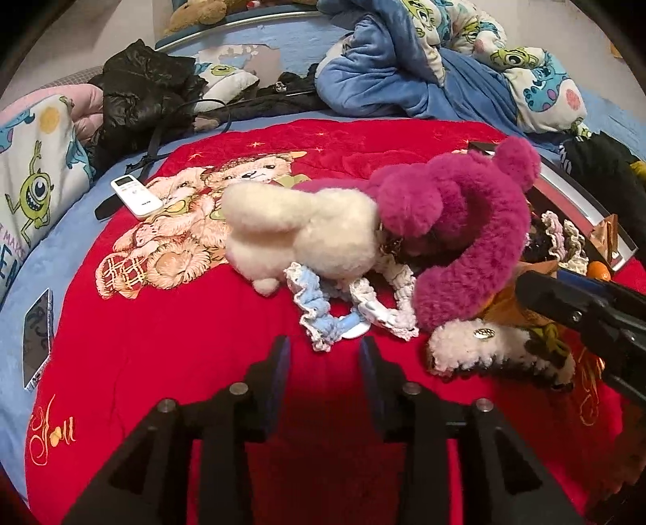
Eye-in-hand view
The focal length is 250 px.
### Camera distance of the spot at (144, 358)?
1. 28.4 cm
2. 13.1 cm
2

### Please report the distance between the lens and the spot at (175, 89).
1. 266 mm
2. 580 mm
2

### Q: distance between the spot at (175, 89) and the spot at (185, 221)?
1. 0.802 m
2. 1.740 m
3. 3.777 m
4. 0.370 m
1

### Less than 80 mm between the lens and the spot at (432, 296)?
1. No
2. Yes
1

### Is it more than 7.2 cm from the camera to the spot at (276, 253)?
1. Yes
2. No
1

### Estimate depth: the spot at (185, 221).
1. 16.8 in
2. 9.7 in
2

